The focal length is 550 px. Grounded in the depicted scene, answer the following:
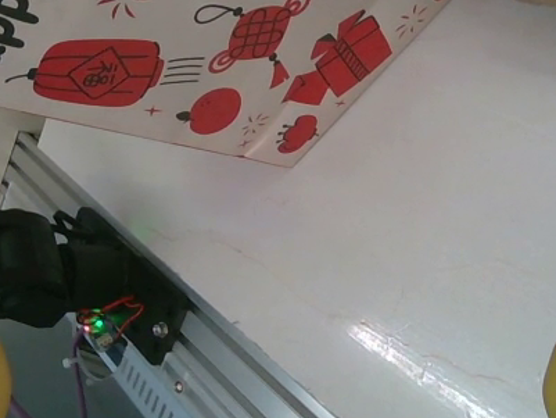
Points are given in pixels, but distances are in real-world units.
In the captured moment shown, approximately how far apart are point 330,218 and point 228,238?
0.103 metres

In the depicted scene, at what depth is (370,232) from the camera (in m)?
0.369

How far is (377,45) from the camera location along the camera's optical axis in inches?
13.59

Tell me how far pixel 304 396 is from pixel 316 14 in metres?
0.257

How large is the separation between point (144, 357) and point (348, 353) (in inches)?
8.77

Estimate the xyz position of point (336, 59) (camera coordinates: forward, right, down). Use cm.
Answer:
(33.6, 3.6, -9.4)

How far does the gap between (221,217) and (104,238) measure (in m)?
0.156

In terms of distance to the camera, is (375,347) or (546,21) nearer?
(546,21)

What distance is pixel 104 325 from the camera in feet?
1.699

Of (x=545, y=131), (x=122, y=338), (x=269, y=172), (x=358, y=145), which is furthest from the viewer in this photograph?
(x=122, y=338)

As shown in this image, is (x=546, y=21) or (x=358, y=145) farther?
(x=358, y=145)

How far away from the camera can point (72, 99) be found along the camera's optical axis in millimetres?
258

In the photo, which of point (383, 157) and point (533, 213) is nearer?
point (533, 213)

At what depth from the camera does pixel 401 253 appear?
35.4 cm

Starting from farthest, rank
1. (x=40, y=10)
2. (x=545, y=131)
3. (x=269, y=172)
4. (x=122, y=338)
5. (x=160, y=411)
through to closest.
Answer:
(x=122, y=338), (x=160, y=411), (x=269, y=172), (x=545, y=131), (x=40, y=10)

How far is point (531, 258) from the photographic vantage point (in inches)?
11.93

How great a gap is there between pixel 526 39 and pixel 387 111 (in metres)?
0.096

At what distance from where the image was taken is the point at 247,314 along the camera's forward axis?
0.434 meters

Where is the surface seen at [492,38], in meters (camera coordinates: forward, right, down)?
(0.327, 0.131, -0.104)

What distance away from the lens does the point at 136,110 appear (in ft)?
0.933

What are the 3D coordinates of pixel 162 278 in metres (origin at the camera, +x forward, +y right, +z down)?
(0.496, -0.104, 0.062)

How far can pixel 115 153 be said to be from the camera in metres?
0.576

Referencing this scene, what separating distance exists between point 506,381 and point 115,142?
437 mm
